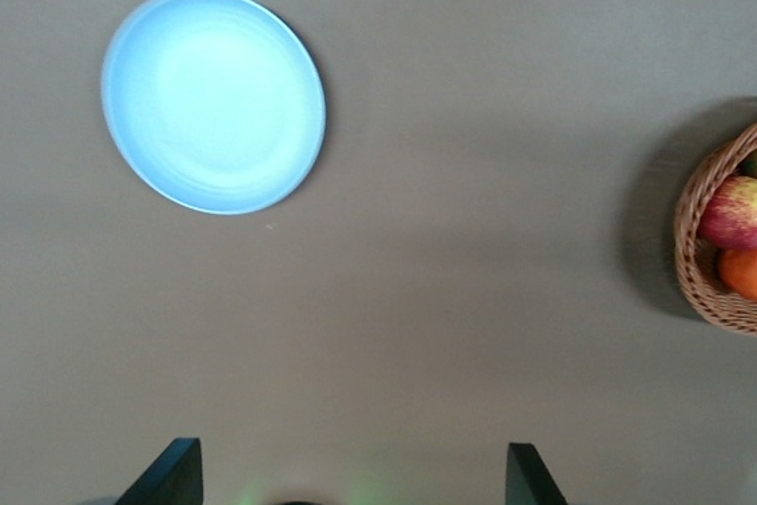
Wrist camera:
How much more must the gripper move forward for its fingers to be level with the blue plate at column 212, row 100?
13.6 inches

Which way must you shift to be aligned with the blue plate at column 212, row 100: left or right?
left

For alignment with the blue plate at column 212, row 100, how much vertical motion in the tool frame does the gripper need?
up by 7.9 inches

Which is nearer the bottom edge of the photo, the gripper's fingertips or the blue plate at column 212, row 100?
the gripper's fingertips

